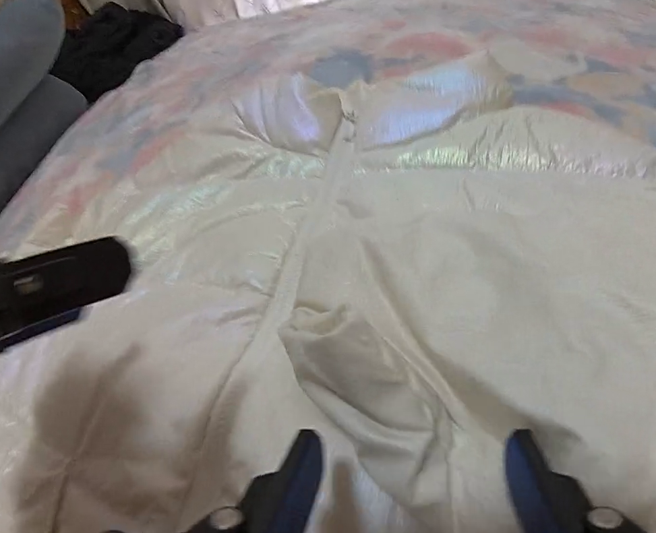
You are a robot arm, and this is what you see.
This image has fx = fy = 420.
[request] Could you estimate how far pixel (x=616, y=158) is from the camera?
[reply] Pixel (x=616, y=158) lies at roughly 22.2 cm from the camera.
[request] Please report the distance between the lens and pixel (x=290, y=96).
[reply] The camera's distance to pixel (x=290, y=96) comes out to 32.3 cm.
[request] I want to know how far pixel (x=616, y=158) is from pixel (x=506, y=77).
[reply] A straight line from pixel (x=616, y=158) to pixel (x=506, y=77) would be 21.8 cm long.
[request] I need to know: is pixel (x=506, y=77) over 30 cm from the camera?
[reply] Yes
